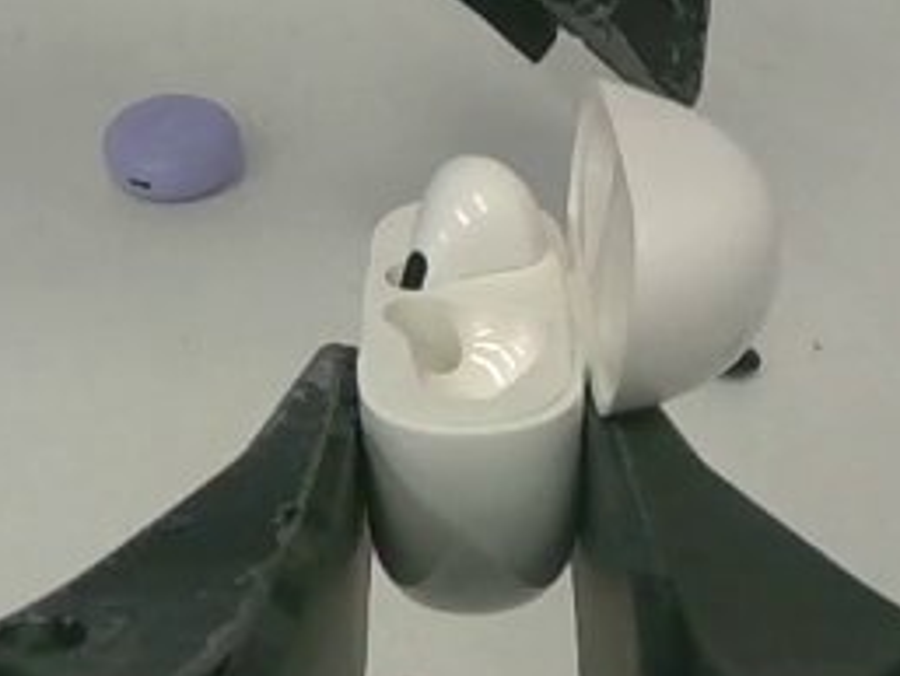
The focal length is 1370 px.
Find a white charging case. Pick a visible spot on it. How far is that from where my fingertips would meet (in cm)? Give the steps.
Where the fingertips would meet: at (478, 381), depth ≈ 14.9 cm
White charging case: at (632, 306), depth ≈ 11.3 cm
Ahead = object depth − fingertip depth = 11.3 − 14.9 = -3.6 cm
Right of the fingertips ≈ 1.3 cm
Down from the fingertips ≈ -1.0 cm
Distance = √(ahead² + right² + down²) = √((-3.6)² + 1.3² + (-1.0)²) = 4.0 cm
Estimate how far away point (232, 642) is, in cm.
7.3
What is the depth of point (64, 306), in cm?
43.9
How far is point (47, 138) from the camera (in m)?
0.514
